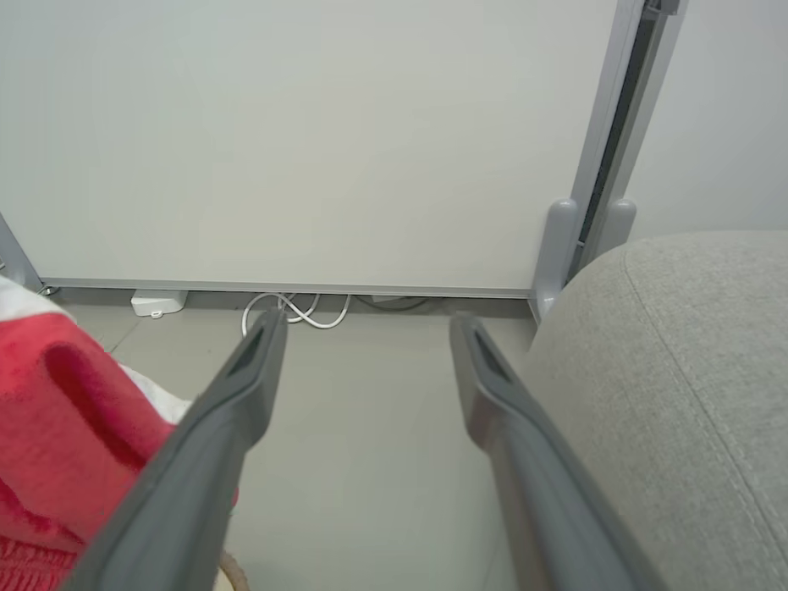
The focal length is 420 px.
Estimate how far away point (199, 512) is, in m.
0.062
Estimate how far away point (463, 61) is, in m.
0.490
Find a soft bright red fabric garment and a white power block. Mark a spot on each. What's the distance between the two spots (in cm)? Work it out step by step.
Soft bright red fabric garment: pixel (8, 433), depth ≈ 11.1 cm
White power block: pixel (155, 303), depth ≈ 79.4 cm
Gap across the image ≈ 31.8 cm
Depth gap = 79.4 - 11.1 = 68.3 cm
Distance = sqrt(gap across the image^2 + depth gap^2) = sqrt(31.8^2 + 68.3^2) = 75.3 cm
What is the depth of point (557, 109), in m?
0.513
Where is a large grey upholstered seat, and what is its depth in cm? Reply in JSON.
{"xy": [723, 356], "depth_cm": 20.7}
